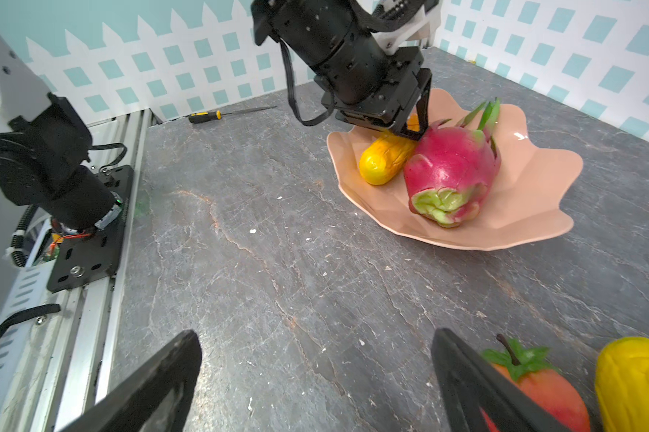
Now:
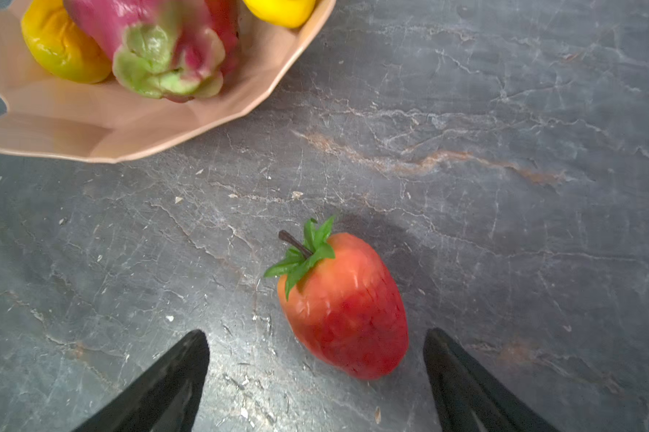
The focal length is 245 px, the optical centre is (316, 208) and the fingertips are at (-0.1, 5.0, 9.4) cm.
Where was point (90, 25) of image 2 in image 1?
[416, 171]
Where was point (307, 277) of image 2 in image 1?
[524, 376]
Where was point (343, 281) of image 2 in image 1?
[558, 396]
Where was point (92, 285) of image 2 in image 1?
[314, 288]
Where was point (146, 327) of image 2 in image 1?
[343, 337]
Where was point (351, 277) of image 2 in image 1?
[565, 398]
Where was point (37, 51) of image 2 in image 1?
[365, 159]
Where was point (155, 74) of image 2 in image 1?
[436, 207]
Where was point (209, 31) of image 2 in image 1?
[476, 205]
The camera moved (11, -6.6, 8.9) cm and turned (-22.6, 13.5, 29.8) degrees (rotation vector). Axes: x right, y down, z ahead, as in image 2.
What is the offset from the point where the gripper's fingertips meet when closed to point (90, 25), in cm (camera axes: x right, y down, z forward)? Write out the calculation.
Same point in image 1: (416, 171)
Lens distortion: small
Without the rotation = (416, 171) rotated by (22.6, -13.5, -29.8) degrees = (306, 31)
Disparity in x = 306 - 90 = 216 px
Pixels from centre = 306 - 316 = -10 px
Depth = (focal length * move right - pixels from centre * move ahead) / disparity = (245 * 11 - (-10) * 8.9) / 216 = (2695 - (-89)) / 216 = 2784 / 216 = 12.9 cm
Right of the camera ≈ -11.9 cm
Down from the camera ≈ -9.1 cm
Offset = (right, down, depth) - fingertips = (-11.9, -9.1, 12.9) - (-0.1, 5.0, 9.4) = (-11.8, -14.1, 3.5) cm
Would closing now pinch that exact spot? no
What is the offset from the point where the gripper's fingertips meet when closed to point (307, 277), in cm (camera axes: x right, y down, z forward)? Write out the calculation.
Same point in image 1: (524, 376)
Lens distortion: small
Without the rotation = (524, 376) rotated by (22.6, -13.5, -29.8) degrees = (449, 169)
Disparity in x = 449 - 307 = 142 px
Pixels from centre = 449 - 316 = 133 px
Depth = (focal length * move right - pixels from centre * move ahead) / disparity = (245 * 11 - 133 * 8.9) / 142 = (2695 - 1183.7) / 142 = 1511.3 / 142 = 10.6 cm
Right of the camera ≈ -0.4 cm
Down from the camera ≈ 2.8 cm
Offset = (right, down, depth) - fingertips = (-0.4, 2.8, 10.6) - (-0.1, 5.0, 9.4) = (-0.3, -2.2, 1.2) cm
Would closing now pinch that exact spot? no
